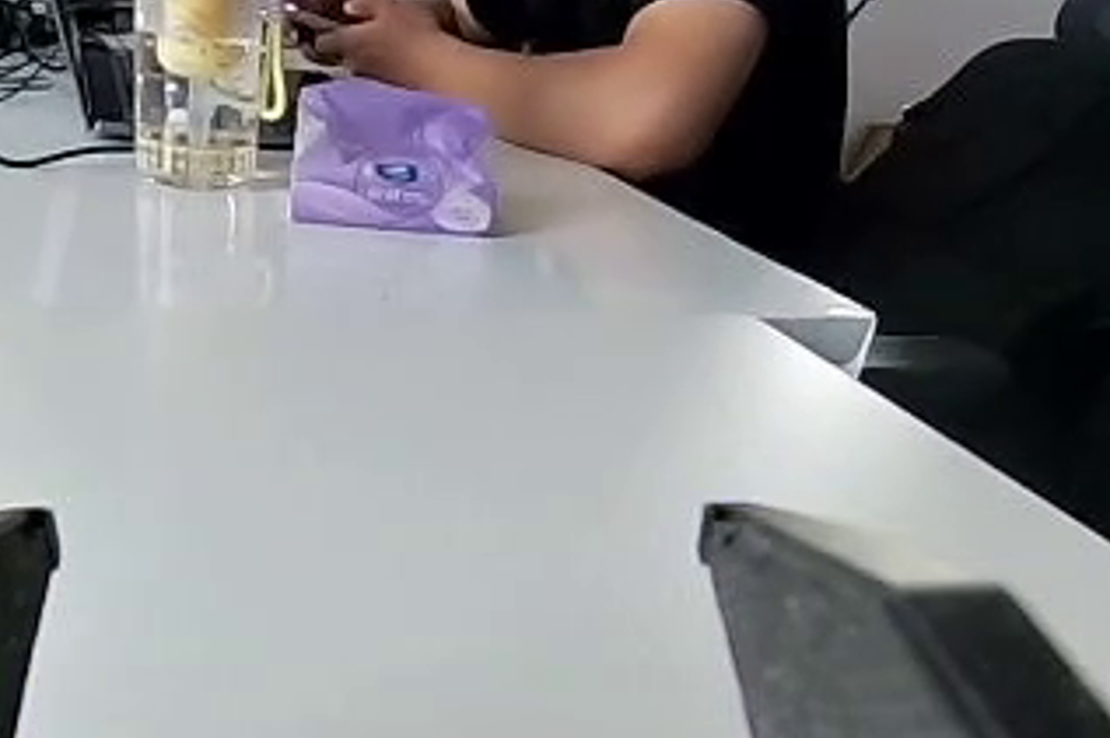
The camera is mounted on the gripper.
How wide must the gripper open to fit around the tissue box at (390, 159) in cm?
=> 10.7 cm
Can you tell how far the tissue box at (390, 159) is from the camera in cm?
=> 59.4 cm
